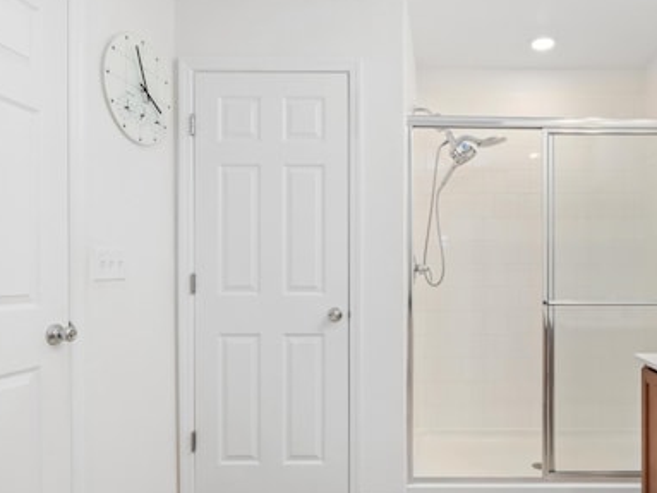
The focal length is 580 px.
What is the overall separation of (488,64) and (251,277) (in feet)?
6.98

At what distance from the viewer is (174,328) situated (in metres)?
2.82

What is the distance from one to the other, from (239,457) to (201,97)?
1695 millimetres

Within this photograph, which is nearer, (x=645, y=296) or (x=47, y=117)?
(x=47, y=117)

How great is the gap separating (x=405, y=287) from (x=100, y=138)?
4.56ft

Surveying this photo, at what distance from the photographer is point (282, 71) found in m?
2.84

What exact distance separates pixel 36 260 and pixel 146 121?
87 cm

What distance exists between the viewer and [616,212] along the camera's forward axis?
2747 millimetres

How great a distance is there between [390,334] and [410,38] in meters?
1.63

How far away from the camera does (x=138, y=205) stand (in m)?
2.54

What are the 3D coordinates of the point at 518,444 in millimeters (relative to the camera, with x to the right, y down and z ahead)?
(1005, 1043, 2924)

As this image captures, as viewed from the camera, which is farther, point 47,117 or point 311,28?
point 311,28

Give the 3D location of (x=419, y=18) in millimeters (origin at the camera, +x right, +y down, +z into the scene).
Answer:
(488, -1192, 3117)

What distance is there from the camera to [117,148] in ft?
7.88

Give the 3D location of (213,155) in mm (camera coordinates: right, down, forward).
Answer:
(-519, -417, 2873)

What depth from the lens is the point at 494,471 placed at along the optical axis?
2.81m

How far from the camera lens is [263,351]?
2.79m

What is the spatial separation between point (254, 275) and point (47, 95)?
1.13 m

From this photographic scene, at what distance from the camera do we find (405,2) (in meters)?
2.83

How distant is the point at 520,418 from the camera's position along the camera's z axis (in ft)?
9.85

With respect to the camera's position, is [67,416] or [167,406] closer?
[67,416]
